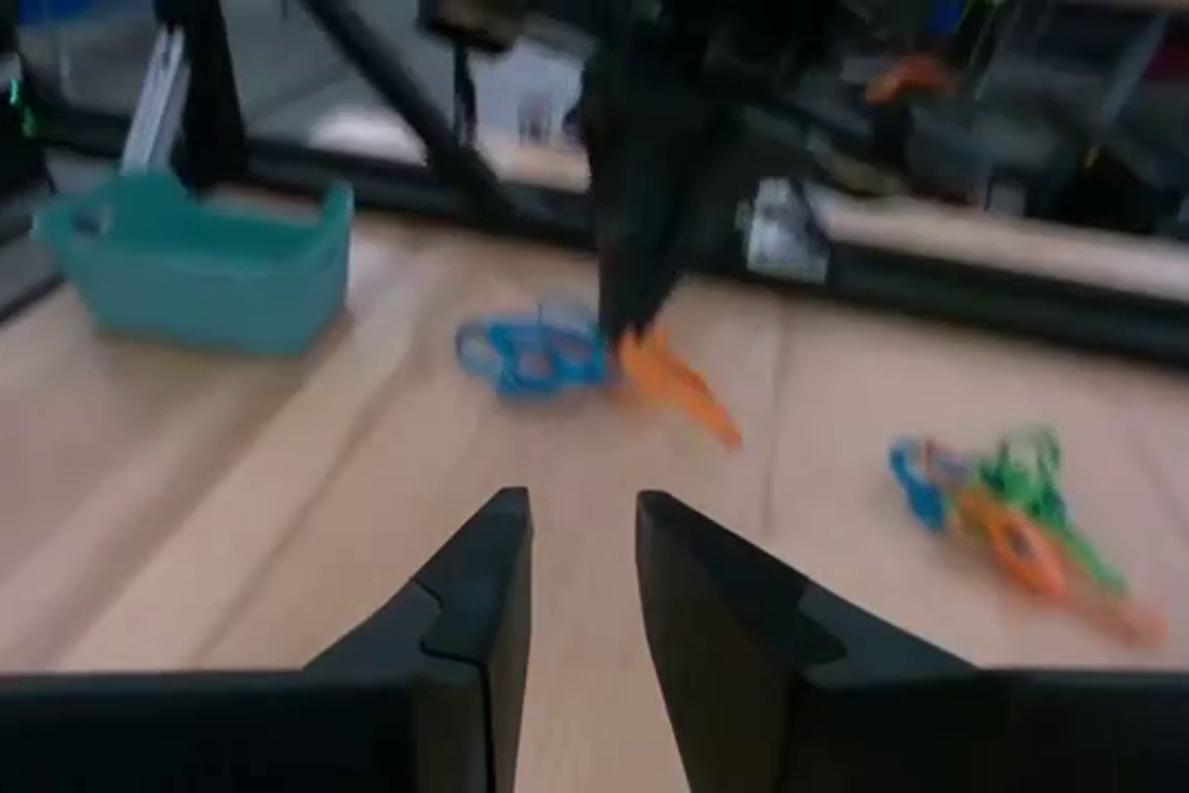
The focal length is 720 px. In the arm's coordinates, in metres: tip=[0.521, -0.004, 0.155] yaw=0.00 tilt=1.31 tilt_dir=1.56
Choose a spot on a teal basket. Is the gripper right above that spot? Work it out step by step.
Teal basket: pixel (192, 274)
Spot straight below the gripper: below the image
Gap right in the image ~ -0.167 m
Gap up in the image ~ 0.241 m
Image right, in the arm's axes = (cos(yaw), sin(yaw)) = (cos(0.00), sin(0.00)) = (1.000, 0.000)
Image up, in the arm's axes = (-sin(yaw), cos(yaw)) = (0.000, 1.000)
Move = gap right * image right + gap up * image up = -0.167 * (1.000, 0.000) + 0.241 * (0.000, 1.000) = (-0.167, 0.241) m
New position = tip + move = (0.521, -0.004) + (-0.167, 0.241) = (0.354, 0.237) m
Distance to move = sqrt((-0.167)**2 + 0.241**2) = 0.293 m
Lined up (within 0.02 m)? 0.293 >= 0.02, so no
